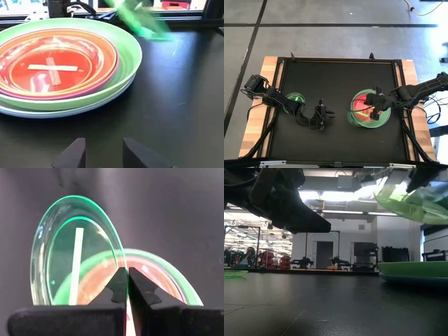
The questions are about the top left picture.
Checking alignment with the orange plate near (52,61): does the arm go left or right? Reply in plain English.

With respect to the fingers, the orange plate near (52,61) is located on the left.

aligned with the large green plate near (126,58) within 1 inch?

nope

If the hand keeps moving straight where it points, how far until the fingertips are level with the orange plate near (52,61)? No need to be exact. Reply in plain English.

Along where the gripper points, the separation between its tips and the orange plate near (52,61) is 27 centimeters.

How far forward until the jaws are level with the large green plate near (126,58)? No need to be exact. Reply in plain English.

Along the tool axis, the large green plate near (126,58) sits beyond the tool tip by 25 centimeters.

